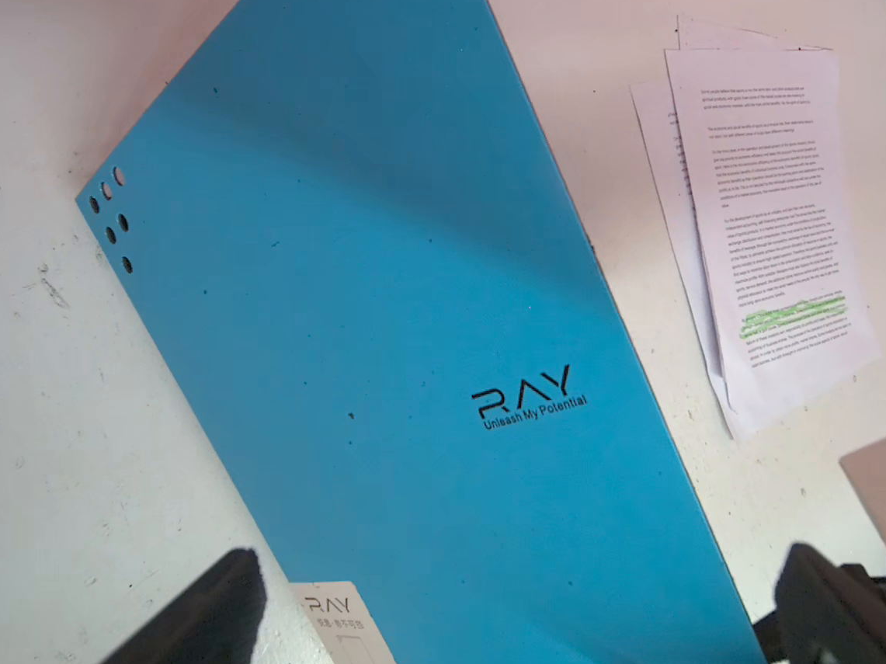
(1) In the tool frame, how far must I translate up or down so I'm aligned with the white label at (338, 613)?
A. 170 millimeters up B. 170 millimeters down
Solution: B
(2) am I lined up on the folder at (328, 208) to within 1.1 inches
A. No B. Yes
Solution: A
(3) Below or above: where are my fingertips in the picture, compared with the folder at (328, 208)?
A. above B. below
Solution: B
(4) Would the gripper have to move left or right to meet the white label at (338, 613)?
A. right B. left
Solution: B
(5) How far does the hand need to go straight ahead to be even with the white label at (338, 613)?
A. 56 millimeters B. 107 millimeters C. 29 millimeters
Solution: B
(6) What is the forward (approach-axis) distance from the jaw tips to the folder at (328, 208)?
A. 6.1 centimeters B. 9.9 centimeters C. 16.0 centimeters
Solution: B
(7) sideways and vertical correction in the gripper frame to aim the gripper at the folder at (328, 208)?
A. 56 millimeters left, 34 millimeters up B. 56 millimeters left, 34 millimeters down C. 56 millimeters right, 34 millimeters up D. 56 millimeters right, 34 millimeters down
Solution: A
